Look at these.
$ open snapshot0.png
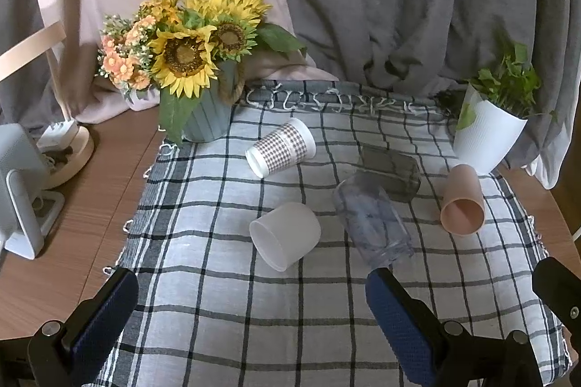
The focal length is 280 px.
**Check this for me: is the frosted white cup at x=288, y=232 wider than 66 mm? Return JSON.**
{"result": true}

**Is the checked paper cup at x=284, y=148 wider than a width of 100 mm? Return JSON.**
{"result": false}

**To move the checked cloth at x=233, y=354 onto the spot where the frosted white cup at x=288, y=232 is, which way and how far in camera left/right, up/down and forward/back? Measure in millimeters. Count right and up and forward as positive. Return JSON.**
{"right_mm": 61, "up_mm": 133, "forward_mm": 35}

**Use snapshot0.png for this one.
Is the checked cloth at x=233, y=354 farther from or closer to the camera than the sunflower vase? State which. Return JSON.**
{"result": "closer"}

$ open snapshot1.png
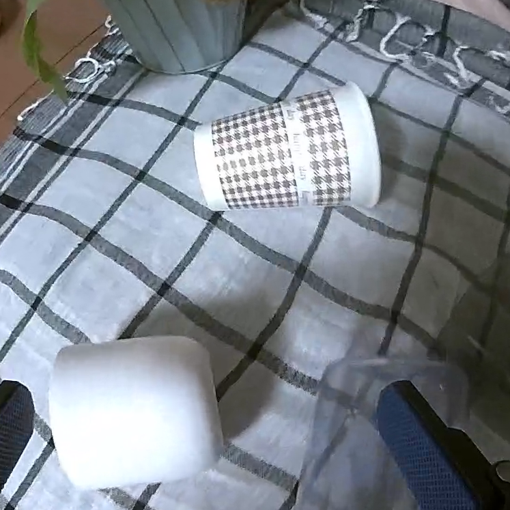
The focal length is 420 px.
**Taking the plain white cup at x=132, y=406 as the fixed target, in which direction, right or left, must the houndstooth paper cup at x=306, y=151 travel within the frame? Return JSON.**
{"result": "left"}

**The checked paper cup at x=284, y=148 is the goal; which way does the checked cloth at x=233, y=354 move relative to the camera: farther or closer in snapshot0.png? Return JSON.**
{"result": "farther"}

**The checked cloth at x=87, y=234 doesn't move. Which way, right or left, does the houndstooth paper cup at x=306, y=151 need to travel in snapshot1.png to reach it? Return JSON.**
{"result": "left"}

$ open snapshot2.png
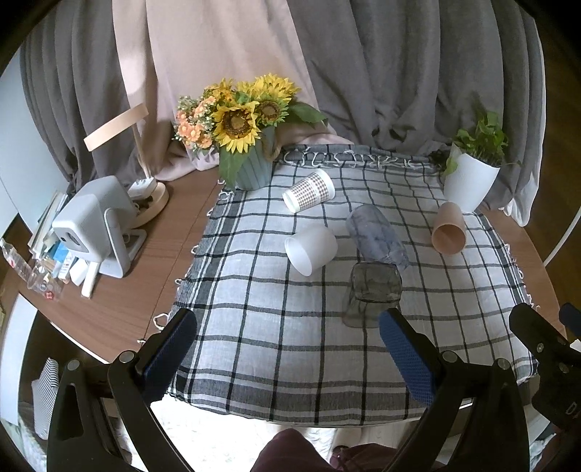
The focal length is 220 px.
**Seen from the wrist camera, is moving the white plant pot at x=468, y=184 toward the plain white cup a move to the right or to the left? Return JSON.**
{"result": "left"}

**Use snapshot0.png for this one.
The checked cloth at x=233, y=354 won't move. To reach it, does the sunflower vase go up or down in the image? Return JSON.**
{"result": "down"}

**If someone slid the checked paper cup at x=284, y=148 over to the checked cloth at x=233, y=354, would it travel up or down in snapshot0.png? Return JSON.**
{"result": "down"}

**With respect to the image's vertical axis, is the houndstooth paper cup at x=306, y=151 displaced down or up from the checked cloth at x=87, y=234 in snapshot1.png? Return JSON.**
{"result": "up"}

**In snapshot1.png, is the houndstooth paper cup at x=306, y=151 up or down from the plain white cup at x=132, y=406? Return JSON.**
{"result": "up"}

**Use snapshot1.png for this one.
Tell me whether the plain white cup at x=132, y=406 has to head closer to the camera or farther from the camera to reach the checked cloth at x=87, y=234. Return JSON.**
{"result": "farther"}

